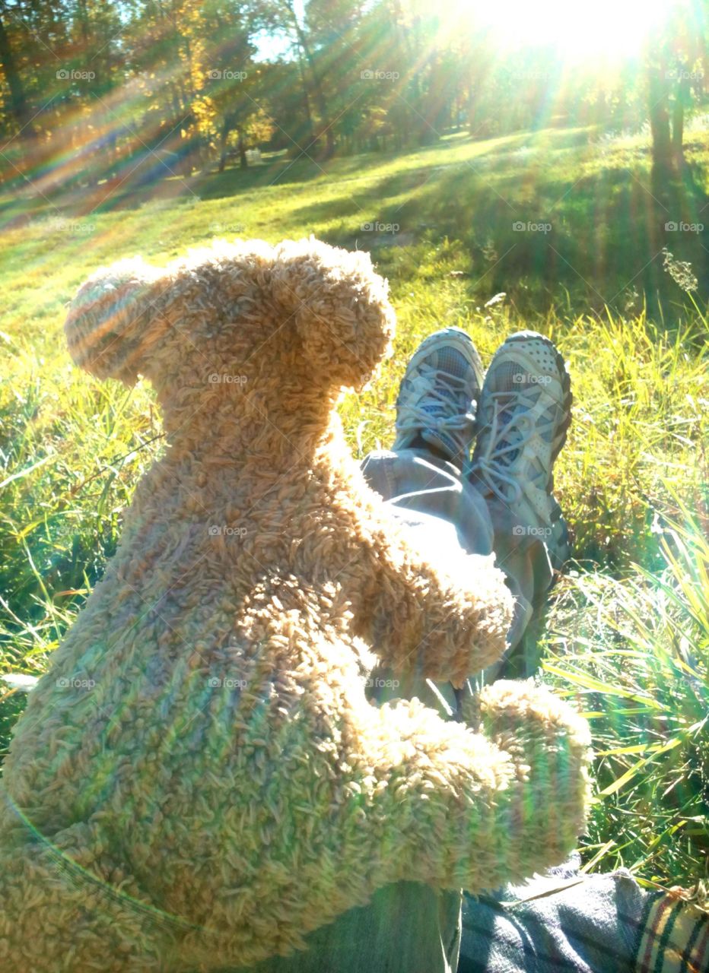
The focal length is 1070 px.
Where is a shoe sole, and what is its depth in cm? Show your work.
Position in the image: (557, 448)
Opposite edges: (544, 334), (561, 568)
Span in pixels = sqrt((561 - 544)^2 + (568 - 334)^2) = 235 px
True span: about 23.9 cm
Distance from the camera = focal length * true span / span in pixels = 1070 * 23.9 / 235 = 108.8 cm
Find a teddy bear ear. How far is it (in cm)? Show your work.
Position in the image: (334, 308)
Opposite edges: (299, 242), (369, 375)
Span in pixels = sqrt((369 - 299)^2 + (375 - 242)^2) = 150 px
True span: about 9.0 cm
Distance from the camera = focal length * true span / span in pixels = 1070 * 9.0 / 150 = 64.2 cm
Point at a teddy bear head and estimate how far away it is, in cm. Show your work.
Position in the image: (236, 323)
Opposite edges: (65, 326), (392, 317)
Span in pixels = sqrt((392 - 65)^2 + (326 - 317)^2) = 327 px
True span: about 19.9 cm
Distance from the camera = focal length * true span / span in pixels = 1070 * 19.9 / 327 = 65.1 cm
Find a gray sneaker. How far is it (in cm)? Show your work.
Position in the image: (524, 434)
Opposite edges: (520, 331), (553, 566)
Span in pixels = sqrt((553 - 520)^2 + (566 - 331)^2) = 237 px
True span: about 24.2 cm
Distance from the camera = focal length * true span / span in pixels = 1070 * 24.2 / 237 = 109.3 cm
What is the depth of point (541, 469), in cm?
107.0
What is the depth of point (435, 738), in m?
0.603
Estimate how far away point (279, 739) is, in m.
0.577
